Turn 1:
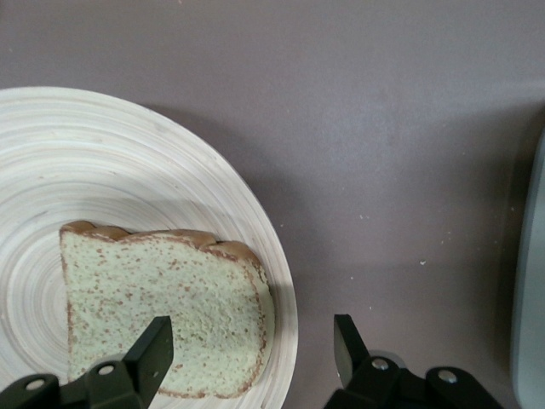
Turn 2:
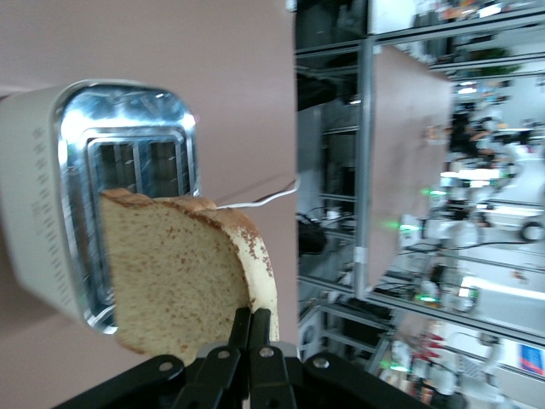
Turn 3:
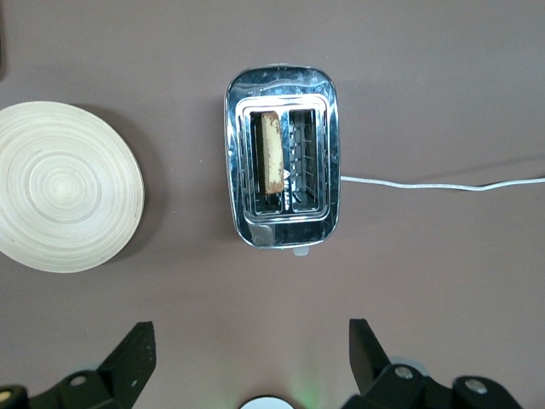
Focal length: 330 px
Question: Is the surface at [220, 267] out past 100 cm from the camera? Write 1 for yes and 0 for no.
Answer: 0

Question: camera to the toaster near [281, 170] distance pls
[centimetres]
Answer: 40.6 cm

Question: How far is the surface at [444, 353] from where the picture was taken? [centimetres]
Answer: 73.6 cm

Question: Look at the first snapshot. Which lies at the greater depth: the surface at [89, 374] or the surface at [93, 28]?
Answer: the surface at [93, 28]

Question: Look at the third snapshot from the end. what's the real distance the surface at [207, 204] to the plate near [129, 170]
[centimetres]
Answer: 5.7 cm

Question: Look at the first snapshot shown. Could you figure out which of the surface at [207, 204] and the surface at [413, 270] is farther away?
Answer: the surface at [413, 270]

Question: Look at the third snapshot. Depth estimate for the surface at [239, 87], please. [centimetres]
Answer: 42.4 cm

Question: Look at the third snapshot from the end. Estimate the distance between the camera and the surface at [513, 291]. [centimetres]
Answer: 24.6 cm

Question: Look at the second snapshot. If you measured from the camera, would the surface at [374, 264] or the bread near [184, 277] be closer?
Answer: the bread near [184, 277]

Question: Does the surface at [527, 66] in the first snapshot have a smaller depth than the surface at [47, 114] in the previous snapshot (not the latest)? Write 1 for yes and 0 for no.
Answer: 1

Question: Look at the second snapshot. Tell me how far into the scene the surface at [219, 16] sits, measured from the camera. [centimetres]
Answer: 62.7 cm

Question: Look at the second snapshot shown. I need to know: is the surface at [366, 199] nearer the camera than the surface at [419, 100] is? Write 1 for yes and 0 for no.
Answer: 1

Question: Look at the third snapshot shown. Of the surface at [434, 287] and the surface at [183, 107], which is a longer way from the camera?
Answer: the surface at [434, 287]

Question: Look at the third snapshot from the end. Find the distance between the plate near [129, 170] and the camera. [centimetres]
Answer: 21.7 cm

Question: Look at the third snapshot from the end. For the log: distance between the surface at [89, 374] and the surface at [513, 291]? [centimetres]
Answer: 27.9 cm

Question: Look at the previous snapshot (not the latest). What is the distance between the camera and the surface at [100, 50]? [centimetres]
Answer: 45.1 cm

